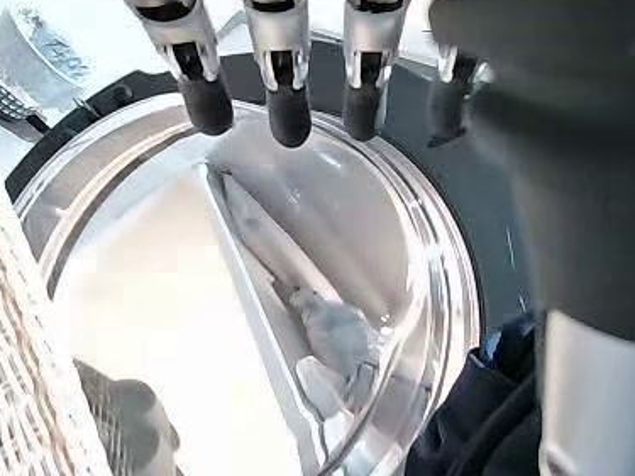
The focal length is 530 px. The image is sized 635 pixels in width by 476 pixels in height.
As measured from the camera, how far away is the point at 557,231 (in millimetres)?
62

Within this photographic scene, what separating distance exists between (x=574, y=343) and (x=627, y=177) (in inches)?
0.88

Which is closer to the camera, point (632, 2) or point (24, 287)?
point (632, 2)

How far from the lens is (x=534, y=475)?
0.146m

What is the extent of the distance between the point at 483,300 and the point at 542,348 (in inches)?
12.19

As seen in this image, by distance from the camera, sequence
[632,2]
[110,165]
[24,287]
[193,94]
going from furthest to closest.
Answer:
[110,165] → [24,287] → [193,94] → [632,2]

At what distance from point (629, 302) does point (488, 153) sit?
0.91 inches

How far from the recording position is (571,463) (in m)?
0.073

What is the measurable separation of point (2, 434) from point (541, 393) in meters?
0.232

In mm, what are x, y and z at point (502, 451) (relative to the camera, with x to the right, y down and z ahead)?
(53, 62, 151)

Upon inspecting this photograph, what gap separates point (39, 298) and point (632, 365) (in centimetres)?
25.4

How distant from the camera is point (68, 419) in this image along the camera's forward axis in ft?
0.749

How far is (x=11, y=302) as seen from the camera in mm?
245

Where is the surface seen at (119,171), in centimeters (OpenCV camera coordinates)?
(-16.9, -5.6, 45.3)

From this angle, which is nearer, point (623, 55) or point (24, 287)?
point (623, 55)

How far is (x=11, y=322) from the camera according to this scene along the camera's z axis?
0.242m

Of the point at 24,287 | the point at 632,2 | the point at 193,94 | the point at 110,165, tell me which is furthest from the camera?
the point at 110,165

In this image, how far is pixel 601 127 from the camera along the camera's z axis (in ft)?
0.183

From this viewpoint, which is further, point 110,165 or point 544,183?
point 110,165

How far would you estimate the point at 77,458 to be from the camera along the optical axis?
220 mm

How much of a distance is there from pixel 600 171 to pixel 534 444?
4.48 inches

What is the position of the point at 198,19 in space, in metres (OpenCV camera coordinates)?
(-0.027, -0.049, 0.123)

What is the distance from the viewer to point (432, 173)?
0.413 metres
